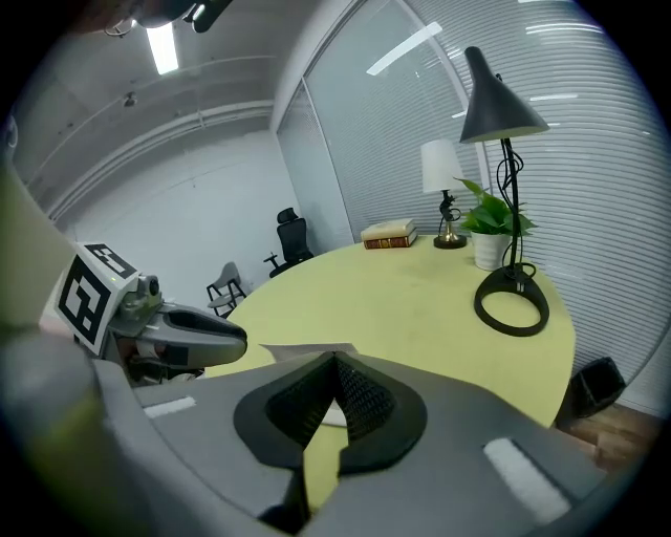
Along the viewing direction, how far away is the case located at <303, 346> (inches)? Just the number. 8.5
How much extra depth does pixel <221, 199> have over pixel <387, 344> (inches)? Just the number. 65.3
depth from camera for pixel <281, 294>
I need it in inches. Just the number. 21.9
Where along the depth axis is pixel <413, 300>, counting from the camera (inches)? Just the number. 12.4
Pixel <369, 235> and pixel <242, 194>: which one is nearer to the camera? pixel <369, 235>
